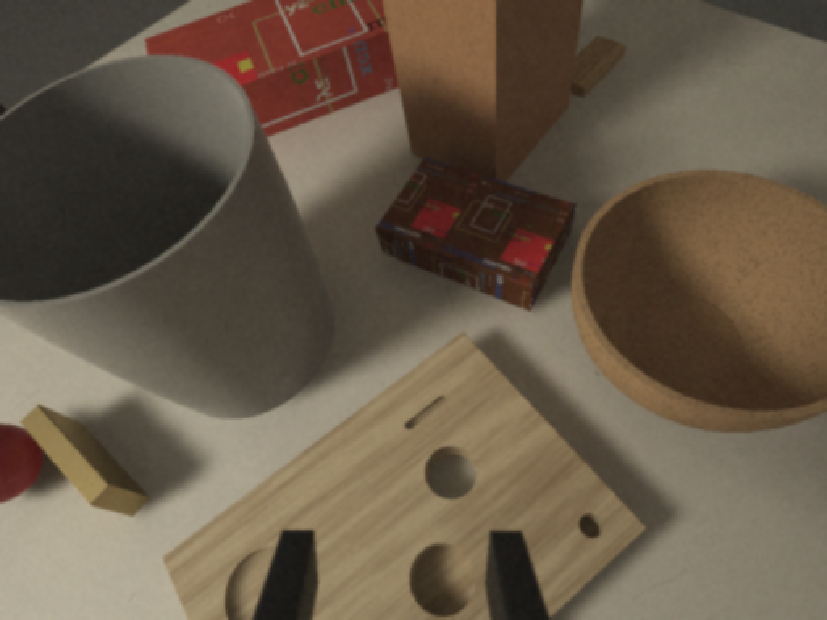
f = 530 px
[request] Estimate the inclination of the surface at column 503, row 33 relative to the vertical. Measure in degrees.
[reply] 0
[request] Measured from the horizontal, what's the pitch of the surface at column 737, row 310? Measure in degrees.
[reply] 36
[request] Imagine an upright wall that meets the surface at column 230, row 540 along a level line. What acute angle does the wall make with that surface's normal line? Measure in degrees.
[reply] 0
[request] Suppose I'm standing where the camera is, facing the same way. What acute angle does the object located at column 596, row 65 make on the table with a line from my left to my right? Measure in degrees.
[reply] 49
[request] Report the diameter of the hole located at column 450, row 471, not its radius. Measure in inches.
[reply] 1
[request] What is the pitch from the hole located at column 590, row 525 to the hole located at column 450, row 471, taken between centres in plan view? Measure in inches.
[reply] 3
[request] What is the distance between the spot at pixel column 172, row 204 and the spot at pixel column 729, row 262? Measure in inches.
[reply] 12
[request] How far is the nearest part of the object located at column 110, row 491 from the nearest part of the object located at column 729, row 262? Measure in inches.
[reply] 9
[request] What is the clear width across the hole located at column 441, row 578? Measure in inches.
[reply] 1
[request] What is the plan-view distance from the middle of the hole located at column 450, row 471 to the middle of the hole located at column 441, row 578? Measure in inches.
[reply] 2
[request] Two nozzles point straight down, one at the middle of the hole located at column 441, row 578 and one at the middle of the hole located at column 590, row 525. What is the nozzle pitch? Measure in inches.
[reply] 3
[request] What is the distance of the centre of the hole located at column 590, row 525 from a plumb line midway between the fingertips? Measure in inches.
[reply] 3
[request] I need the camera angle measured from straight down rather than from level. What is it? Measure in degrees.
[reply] 30
